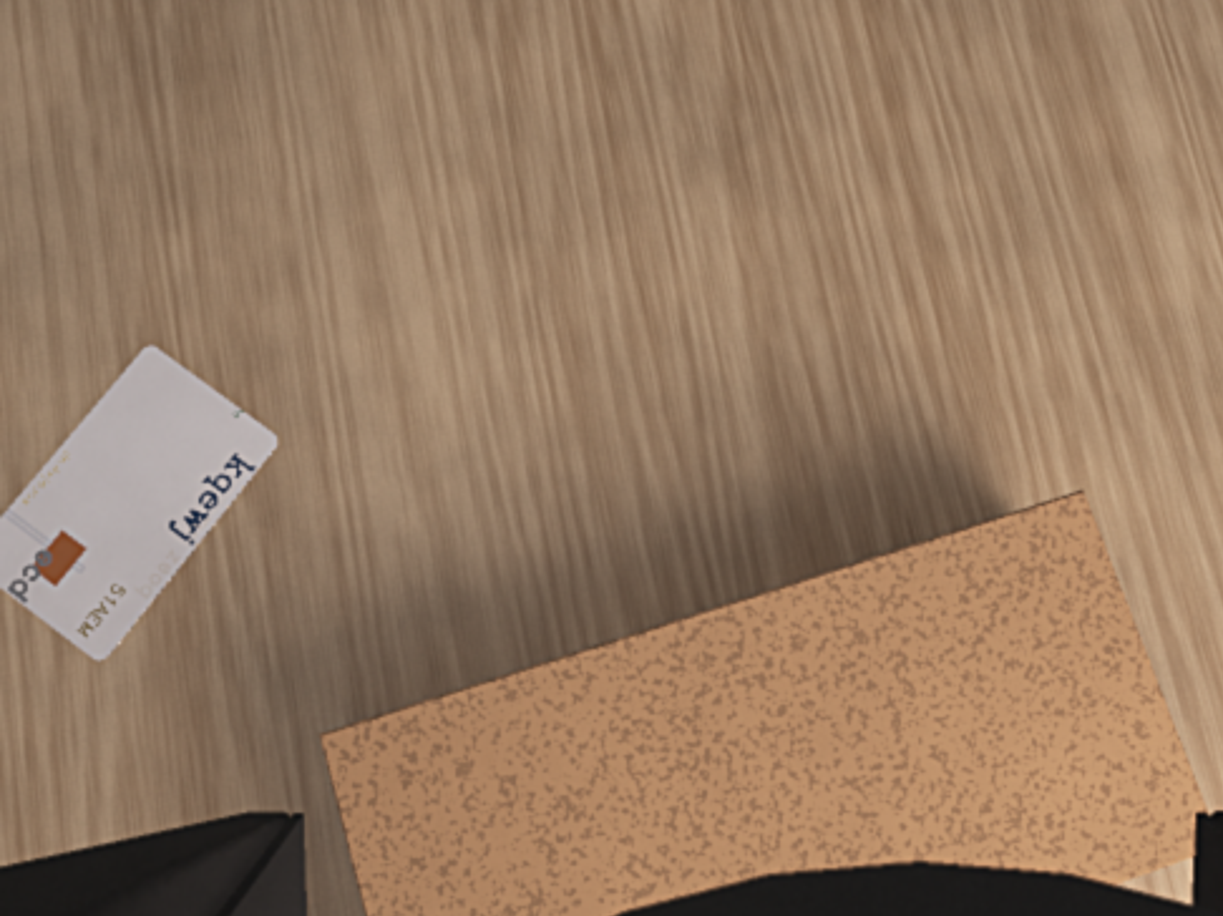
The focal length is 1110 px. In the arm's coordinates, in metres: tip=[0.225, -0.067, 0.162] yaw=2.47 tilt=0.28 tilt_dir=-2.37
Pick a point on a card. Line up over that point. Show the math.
Card: at (127, 502)
Spot straight below the gripper: (654, 732)
Error right in the picture ≈ -0.162 m
Error up in the picture ≈ 0.067 m
Picture right, in the arm's axes = (cos(yaw), sin(yaw)) = (cos(2.47), sin(2.47)) = (-0.783, 0.622)
Picture up, in the arm's axes = (-sin(yaw), cos(yaw)) = (-0.622, -0.783)
Move = error right * picture right + error up * picture up = -0.162 * (-0.783, 0.622) + 0.067 * (-0.622, -0.783) = (0.085, -0.153) m
Goal = tip + move = (0.225, -0.067) + (0.085, -0.153) = (0.310, -0.220) m
Distance to move = sqrt(0.085^2 + (-0.153)^2) = 0.175 m
Already lined up (within 0.02 m)? 0.175 >= 0.02, so no
